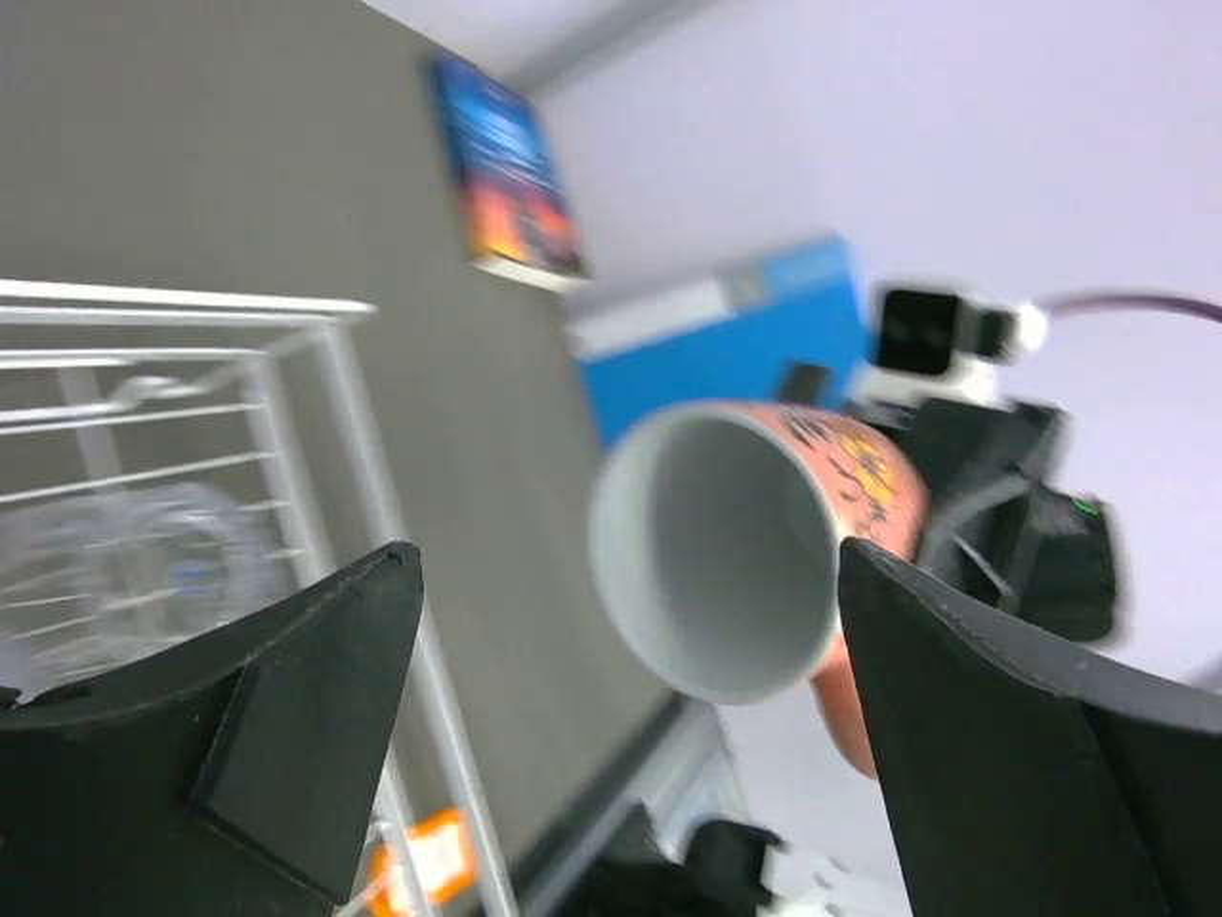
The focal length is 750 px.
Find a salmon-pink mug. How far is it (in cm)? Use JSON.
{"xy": [728, 505], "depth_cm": 23.9}
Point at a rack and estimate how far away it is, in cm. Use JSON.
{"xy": [104, 363], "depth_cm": 33.2}
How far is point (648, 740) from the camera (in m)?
0.733
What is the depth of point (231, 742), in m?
0.081
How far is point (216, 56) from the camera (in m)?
0.490
